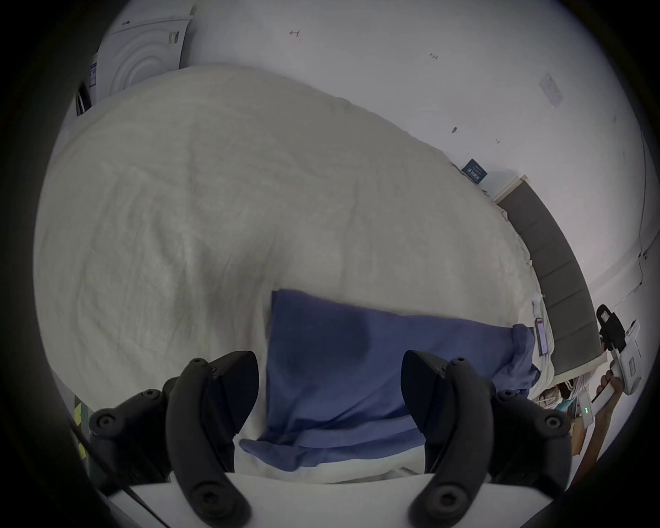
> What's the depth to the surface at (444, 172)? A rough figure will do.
47 centimetres
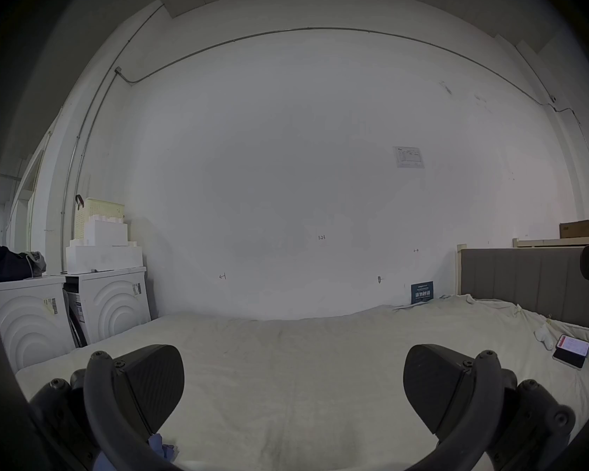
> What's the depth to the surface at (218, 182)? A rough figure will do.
126 centimetres
